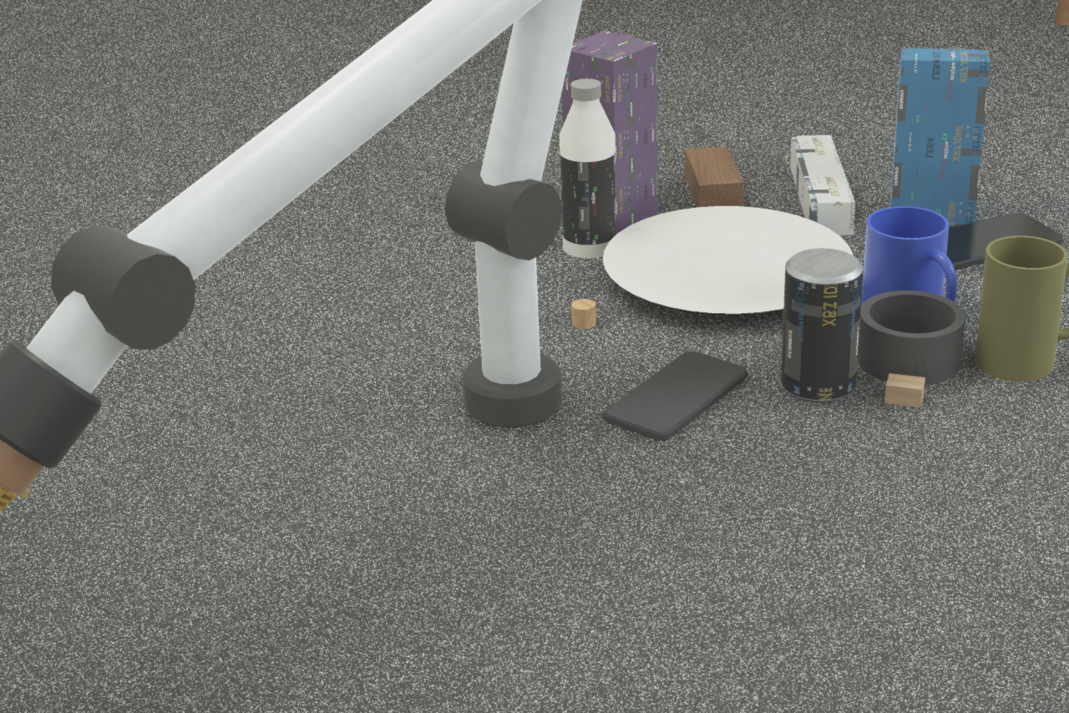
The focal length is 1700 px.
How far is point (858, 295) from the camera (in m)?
1.447
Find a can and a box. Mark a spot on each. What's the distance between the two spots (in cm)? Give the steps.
Can: at (821, 324), depth ≈ 144.6 cm
Box: at (939, 131), depth ≈ 174.8 cm
Difference in the image plane ≈ 26.8 cm
Depth difference = 174.8 - 144.6 = 30.2 cm
Straight-line distance = √(difference in the image plane² + depth difference²) = √(26.8² + 30.2²) = 40.4 cm
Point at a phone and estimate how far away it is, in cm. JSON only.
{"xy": [675, 395], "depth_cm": 149.1}
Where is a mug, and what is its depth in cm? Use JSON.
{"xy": [907, 253], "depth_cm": 156.3}
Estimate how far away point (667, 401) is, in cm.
148.3
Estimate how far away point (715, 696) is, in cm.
115.0
